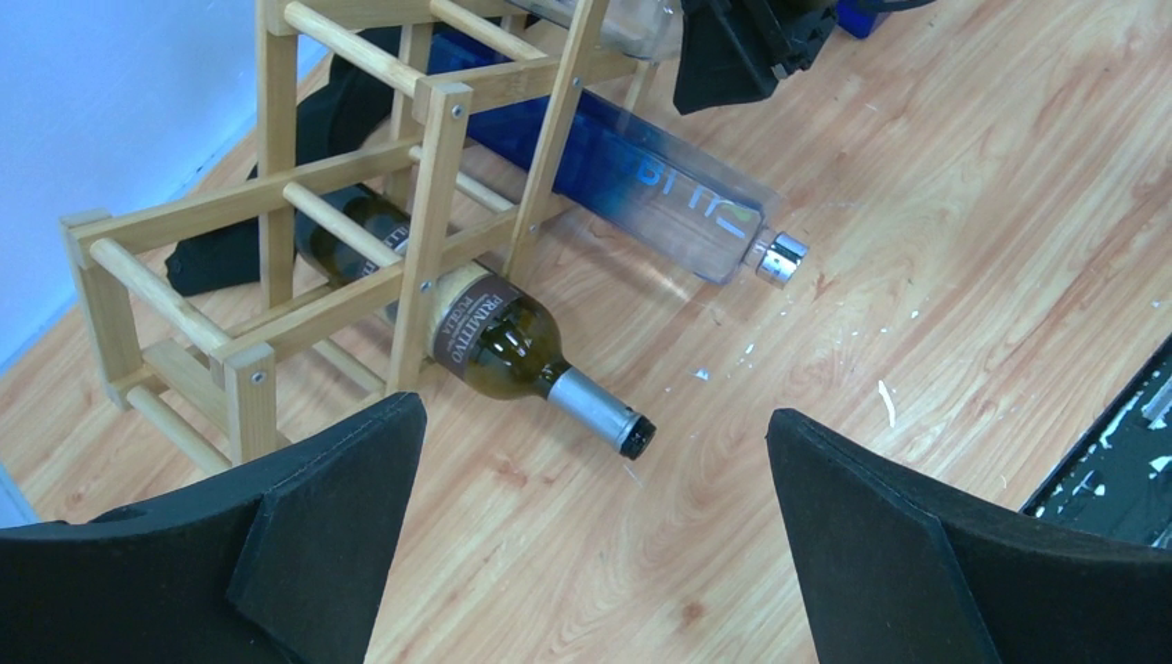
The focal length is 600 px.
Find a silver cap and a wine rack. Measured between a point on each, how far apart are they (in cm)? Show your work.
Silver cap: pixel (782, 256), depth ≈ 38.6 cm
Wine rack: pixel (217, 370), depth ≈ 25.6 cm
Difference in the image plane ≈ 29.2 cm
Depth difference = 38.6 − 25.6 = 13.0 cm
Total distance = √(difference in the image plane² + depth difference²) = √(29.2² + 13.0²) = 32.0 cm
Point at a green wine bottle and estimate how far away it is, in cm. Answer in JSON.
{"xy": [494, 335], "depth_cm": 37.5}
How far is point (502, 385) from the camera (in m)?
0.38
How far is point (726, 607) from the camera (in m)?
0.43
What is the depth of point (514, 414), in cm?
47.8
